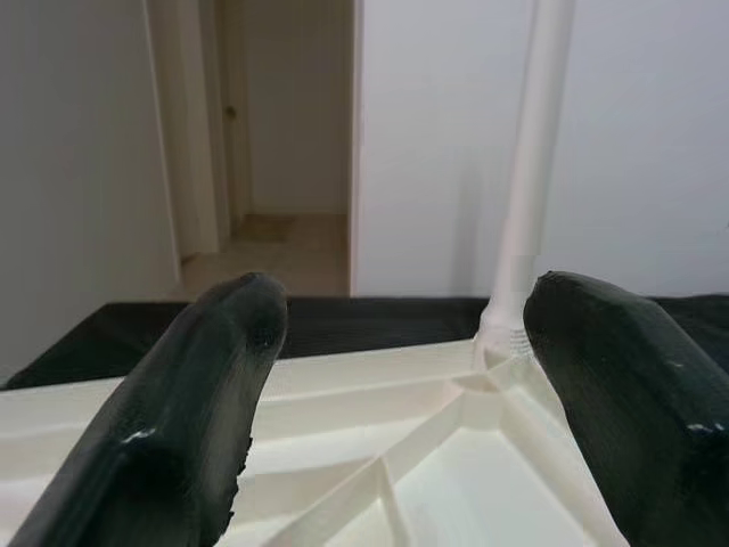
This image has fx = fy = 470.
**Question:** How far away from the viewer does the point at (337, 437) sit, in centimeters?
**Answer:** 32.3 centimeters or so.

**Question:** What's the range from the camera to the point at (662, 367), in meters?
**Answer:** Close to 0.063 meters.

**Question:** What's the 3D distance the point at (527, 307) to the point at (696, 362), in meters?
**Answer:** That's roughly 0.044 meters.

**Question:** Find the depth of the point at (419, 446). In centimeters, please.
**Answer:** That's 31.6 centimeters.

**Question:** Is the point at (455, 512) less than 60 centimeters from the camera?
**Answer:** Yes

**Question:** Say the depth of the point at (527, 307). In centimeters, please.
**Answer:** Roughly 10.5 centimeters.

